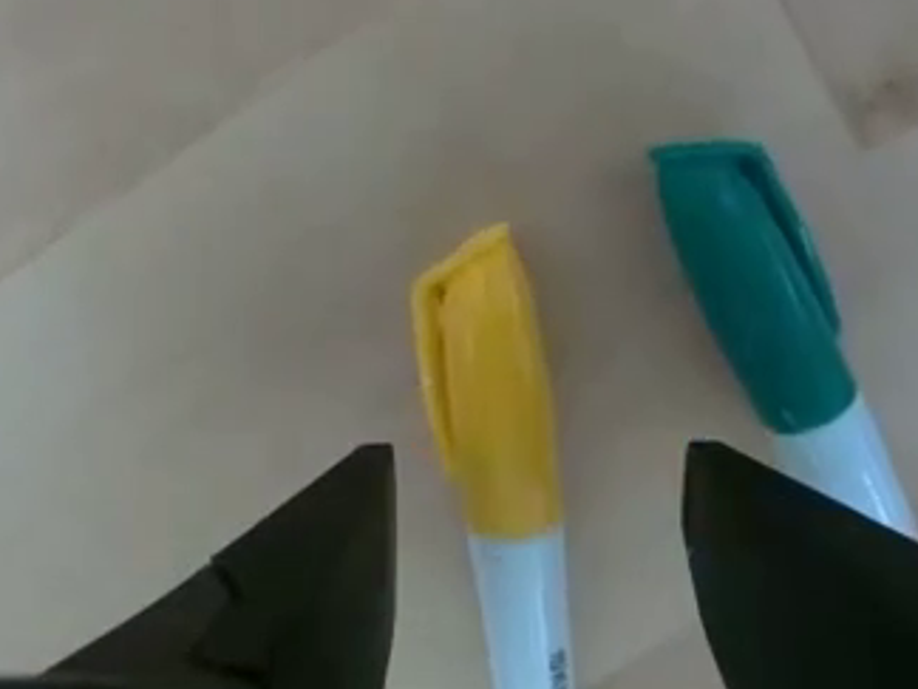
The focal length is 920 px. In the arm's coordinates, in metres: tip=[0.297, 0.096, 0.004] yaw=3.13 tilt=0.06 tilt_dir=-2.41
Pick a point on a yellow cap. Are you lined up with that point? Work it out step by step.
Yellow cap: at (497, 503)
Spot straight below the gripper: (523, 447)
Error right in the picture ~ -0.003 m
Error up in the picture ~ -0.008 m
Picture right, in the arm's axes = (cos(yaw), sin(yaw)) = (cos(3.13), sin(3.13)) = (-1.000, 0.012)
Picture up, in the arm's axes = (-sin(yaw), cos(yaw)) = (-0.012, -1.000)
Move = error right * picture right + error up * picture up = -0.003 * (-1.000, 0.012) + (-0.008) * (-0.012, -1.000) = (0.003, 0.008) m
Target = tip + move = (0.297, 0.096) + (0.003, 0.008) = (0.300, 0.104) m
Distance to move = sqrt(0.003**2 + 0.008**2) = 0.009 m
Lined up (within 0.02 m)? 0.009 < 0.02, so yes
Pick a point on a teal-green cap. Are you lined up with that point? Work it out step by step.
Teal-green cap: at (774, 335)
Spot straight below the gripper: (523, 447)
Error right in the picture ~ 0.031 m
Error up in the picture ~ 0.014 m
Picture right, in the arm's axes = (cos(yaw), sin(yaw)) = (cos(3.13), sin(3.13)) = (-1.000, 0.012)
Picture up, in the arm's axes = (-sin(yaw), cos(yaw)) = (-0.012, -1.000)
Move = error right * picture right + error up * picture up = 0.031 * (-1.000, 0.012) + 0.014 * (-0.012, -1.000) = (-0.031, -0.014) m
Target = tip + move = (0.297, 0.096) + (-0.031, -0.014) = (0.266, 0.082) m
Distance to move = sqrt((-0.031)**2 + (-0.014)**2) = 0.034 m
Lined up (within 0.02 m)? 0.034 >= 0.02, so no
